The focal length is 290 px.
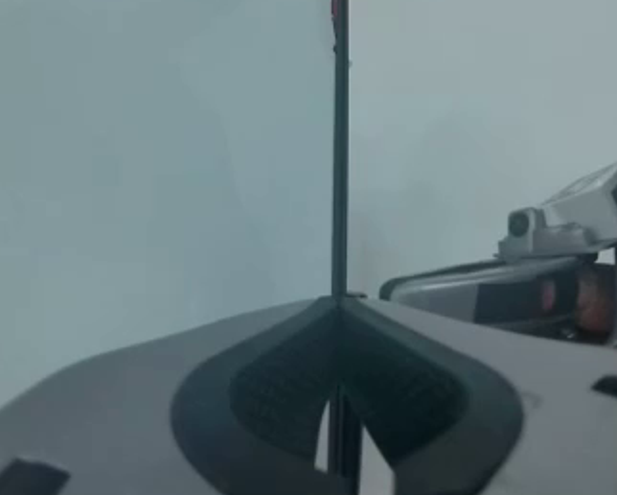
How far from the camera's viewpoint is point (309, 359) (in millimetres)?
106

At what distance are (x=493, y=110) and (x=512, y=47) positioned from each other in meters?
0.221

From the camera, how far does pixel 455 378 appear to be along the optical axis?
0.213ft

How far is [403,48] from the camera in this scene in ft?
2.514

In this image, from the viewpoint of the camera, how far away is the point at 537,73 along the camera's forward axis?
54.6 cm

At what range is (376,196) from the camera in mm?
834

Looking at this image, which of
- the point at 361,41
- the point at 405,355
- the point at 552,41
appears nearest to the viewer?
the point at 405,355

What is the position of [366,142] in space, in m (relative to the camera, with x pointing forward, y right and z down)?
(0.851, 0.183, -0.322)

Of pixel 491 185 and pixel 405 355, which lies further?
pixel 491 185

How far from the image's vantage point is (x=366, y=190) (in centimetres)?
85.2

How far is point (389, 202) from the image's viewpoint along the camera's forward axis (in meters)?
0.810

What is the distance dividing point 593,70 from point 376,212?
749 millimetres

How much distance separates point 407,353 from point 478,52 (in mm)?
933

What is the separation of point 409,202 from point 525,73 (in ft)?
1.655

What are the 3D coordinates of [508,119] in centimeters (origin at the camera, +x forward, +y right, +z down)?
(60.8, 53.6, -30.9)

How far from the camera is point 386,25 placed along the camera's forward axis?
0.799 m

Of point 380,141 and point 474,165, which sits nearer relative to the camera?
point 474,165

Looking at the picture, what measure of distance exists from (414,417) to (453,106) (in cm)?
84.3

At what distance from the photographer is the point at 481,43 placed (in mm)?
622

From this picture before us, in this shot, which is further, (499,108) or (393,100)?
(393,100)

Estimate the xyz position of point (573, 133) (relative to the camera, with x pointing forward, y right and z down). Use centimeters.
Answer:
(51.6, 67.0, -23.9)

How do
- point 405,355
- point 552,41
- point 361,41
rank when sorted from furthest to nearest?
1. point 361,41
2. point 552,41
3. point 405,355

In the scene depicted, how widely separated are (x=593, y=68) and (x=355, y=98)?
744mm
